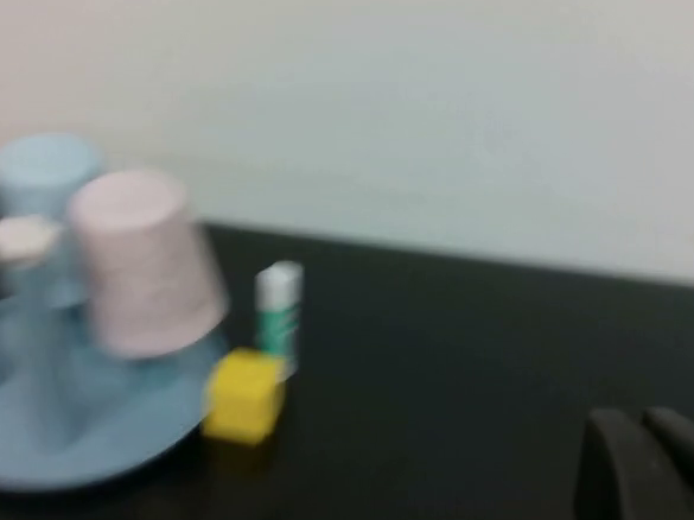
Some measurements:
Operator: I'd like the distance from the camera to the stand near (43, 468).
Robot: Roughly 35.4 cm.
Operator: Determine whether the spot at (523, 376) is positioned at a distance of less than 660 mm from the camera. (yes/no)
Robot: Yes.
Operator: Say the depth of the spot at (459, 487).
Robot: Roughly 38.1 cm.
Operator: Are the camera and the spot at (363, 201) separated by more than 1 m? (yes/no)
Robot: No.
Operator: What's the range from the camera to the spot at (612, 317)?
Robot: Roughly 53.7 cm.
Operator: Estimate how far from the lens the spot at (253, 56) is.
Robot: Roughly 52.6 cm.
